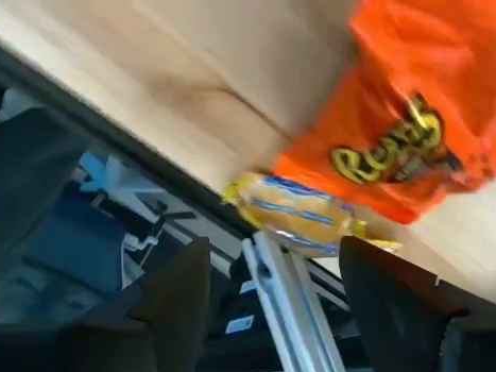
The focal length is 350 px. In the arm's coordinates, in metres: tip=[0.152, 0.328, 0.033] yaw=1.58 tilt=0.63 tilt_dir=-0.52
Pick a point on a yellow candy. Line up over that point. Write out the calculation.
Yellow candy: pixel (301, 214)
Going straight down, the gripper lands at: (306, 187)
Gap right in the image: about 0.000 m
Gap up in the image: about -0.013 m
Image right, in the arm's axes = (cos(yaw), sin(yaw)) = (cos(1.58), sin(1.58)) = (-0.009, 1.000)
Image up, in the arm's axes = (-sin(yaw), cos(yaw)) = (-1.000, -0.009)
Move = gap right * image right + gap up * image up = 0.000 * (-0.009, 1.000) + (-0.013) * (-1.000, -0.009) = (0.013, 0.000) m
Goal = tip + move = (0.152, 0.328) + (0.013, 0.000) = (0.165, 0.328) m
Distance to move = sqrt(0.013^2 + 0.000^2) = 0.013 m
Already lined up (within 0.02 m)? 0.013 < 0.02, so yes
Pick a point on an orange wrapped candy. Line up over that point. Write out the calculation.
Orange wrapped candy: pixel (433, 118)
Going straight down, the gripper lands at: (306, 187)
Gap right in the image: about 0.025 m
Gap up in the image: about 0.047 m
Image right, in the arm's axes = (cos(yaw), sin(yaw)) = (cos(1.58), sin(1.58)) = (-0.009, 1.000)
Image up, in the arm's axes = (-sin(yaw), cos(yaw)) = (-1.000, -0.009)
Move = gap right * image right + gap up * image up = 0.025 * (-0.009, 1.000) + 0.047 * (-1.000, -0.009) = (-0.047, 0.025) m
Goal = tip + move = (0.152, 0.328) + (-0.047, 0.025) = (0.105, 0.353) m
Distance to move = sqrt((-0.047)^2 + 0.025^2) = 0.053 m
Already lined up (within 0.02 m)? 0.053 >= 0.02, so no
